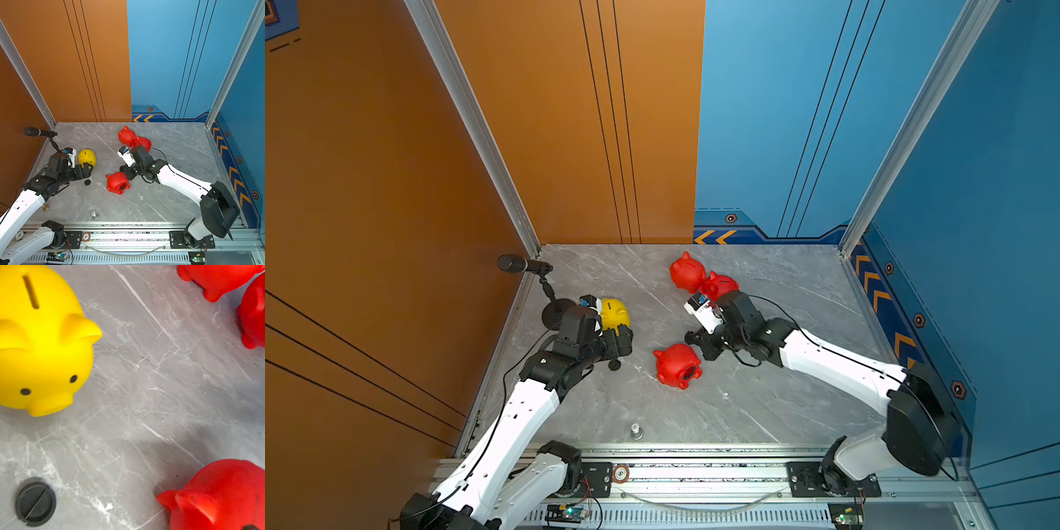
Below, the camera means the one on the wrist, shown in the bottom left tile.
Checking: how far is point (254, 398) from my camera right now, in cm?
37.3 cm
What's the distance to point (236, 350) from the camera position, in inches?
15.1 in
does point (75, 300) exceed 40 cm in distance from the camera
no
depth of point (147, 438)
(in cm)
29.1 cm
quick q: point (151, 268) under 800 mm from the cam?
yes
